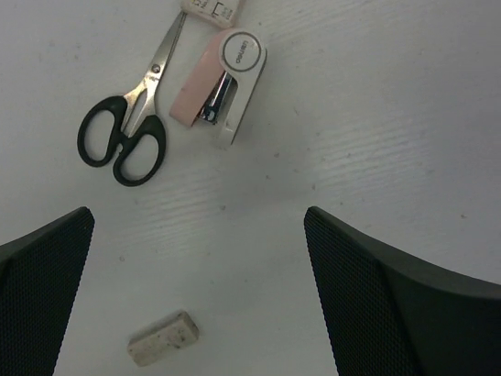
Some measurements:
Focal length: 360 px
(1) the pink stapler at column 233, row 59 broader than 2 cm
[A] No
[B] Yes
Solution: B
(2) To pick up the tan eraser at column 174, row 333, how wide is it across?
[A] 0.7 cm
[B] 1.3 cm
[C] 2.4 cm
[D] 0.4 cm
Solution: C
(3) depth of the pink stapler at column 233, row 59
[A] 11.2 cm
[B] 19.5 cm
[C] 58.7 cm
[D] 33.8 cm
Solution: B
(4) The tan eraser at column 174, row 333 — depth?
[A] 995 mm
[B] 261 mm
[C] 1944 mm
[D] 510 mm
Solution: B
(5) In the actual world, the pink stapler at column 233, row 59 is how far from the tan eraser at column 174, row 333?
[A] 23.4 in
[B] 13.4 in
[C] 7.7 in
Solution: C
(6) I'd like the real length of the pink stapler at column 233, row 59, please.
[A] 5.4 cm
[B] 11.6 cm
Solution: A
